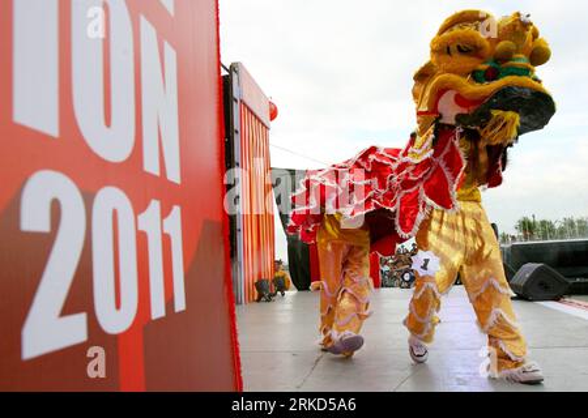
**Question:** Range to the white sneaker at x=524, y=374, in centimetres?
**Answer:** The camera is 424.5 centimetres from the white sneaker at x=524, y=374.

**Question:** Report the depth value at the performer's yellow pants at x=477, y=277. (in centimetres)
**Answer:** Looks like 452.7 centimetres.

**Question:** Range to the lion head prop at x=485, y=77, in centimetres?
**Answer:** That's 431.3 centimetres.

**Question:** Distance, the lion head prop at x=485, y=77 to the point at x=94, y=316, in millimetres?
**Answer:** roughly 2606 millimetres

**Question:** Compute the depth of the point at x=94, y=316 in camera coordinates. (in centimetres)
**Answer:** I'd say 264.4 centimetres.

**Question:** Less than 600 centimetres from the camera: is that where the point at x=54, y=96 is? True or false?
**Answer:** True.

